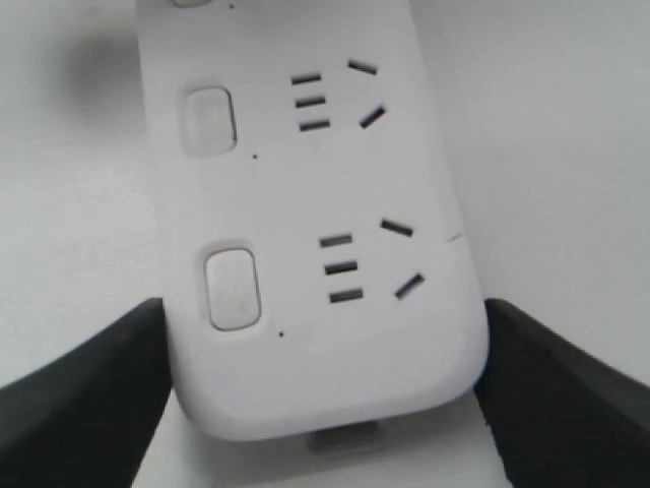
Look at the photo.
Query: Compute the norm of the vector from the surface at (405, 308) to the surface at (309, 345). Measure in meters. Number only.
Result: 0.024
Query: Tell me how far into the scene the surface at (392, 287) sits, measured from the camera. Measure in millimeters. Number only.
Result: 119
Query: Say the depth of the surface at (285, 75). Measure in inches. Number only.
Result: 5.4
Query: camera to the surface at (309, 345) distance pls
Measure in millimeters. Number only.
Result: 115
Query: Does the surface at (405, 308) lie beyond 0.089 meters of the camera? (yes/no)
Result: yes
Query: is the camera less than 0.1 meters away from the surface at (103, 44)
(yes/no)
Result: no
